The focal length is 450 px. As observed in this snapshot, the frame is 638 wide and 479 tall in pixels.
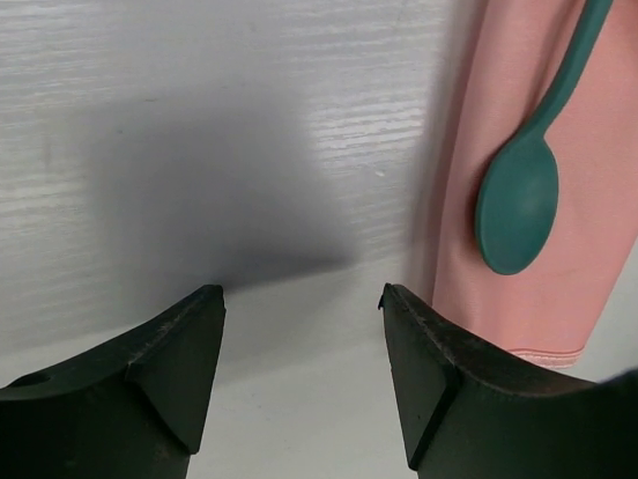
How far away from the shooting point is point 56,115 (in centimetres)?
11.1

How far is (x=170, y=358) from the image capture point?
9.6 cm

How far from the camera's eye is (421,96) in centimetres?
13.7

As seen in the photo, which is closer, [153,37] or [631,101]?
[153,37]

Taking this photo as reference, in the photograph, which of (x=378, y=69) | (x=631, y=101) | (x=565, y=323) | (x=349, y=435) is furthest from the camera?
(x=349, y=435)

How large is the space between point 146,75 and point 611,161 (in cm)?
15.6

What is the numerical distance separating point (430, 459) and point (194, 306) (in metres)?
0.068

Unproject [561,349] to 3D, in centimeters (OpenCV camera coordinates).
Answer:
(10.7, 4.9, 19.7)

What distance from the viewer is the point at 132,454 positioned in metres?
0.077

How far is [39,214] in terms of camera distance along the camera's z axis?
122 mm

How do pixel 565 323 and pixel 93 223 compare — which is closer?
pixel 93 223

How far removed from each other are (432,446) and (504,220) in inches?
3.29

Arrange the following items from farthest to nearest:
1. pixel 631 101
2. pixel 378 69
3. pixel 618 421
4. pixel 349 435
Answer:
pixel 349 435 > pixel 631 101 > pixel 378 69 > pixel 618 421

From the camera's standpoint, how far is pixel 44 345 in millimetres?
142

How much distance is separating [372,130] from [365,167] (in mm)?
12

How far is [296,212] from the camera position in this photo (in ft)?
0.475

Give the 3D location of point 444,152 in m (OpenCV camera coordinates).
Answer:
(0.041, -0.029, 0.149)

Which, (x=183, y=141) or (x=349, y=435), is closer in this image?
(x=183, y=141)

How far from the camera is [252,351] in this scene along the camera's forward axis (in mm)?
170

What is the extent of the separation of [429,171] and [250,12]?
75 mm

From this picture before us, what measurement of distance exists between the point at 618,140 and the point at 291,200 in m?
0.116

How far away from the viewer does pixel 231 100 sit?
0.121 m

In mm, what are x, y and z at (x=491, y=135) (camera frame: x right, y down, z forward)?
(53, -31, 137)
